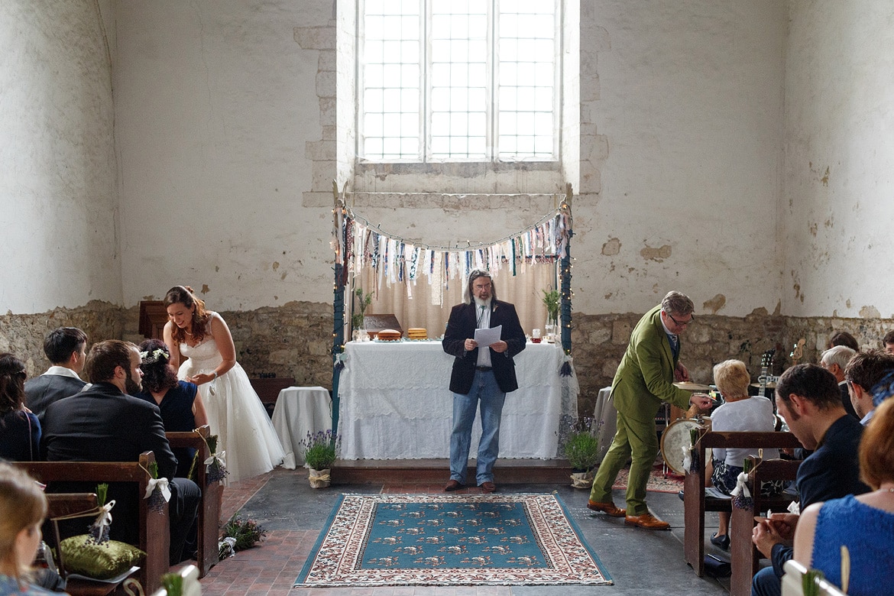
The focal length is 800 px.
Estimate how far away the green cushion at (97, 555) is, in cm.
314.4
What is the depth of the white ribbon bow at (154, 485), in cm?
358.4
